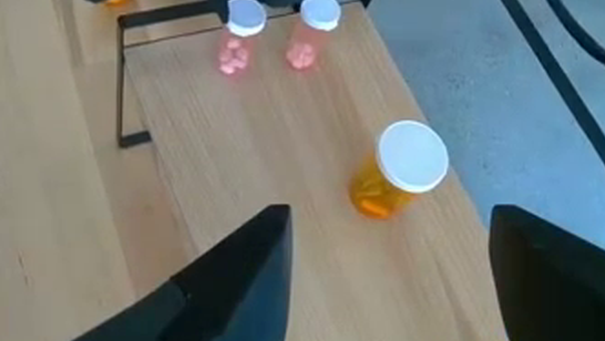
Operator: Report the depth value at the spot at (84, 48).
Robot: 56.2 centimeters
Operator: How far does the camera sit from the spot at (252, 95)?
Robot: 41.4 centimeters
Operator: farther from camera: the spot at (542, 225) or the spot at (230, 196)?
Robot: the spot at (230, 196)
